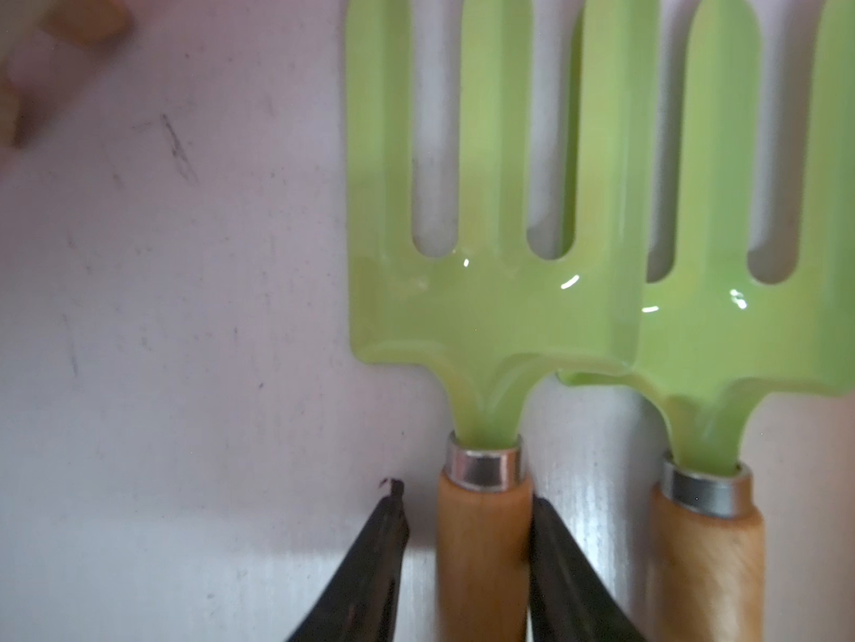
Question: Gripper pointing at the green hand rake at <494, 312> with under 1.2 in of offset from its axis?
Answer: No.

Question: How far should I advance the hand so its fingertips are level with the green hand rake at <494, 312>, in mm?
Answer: 10

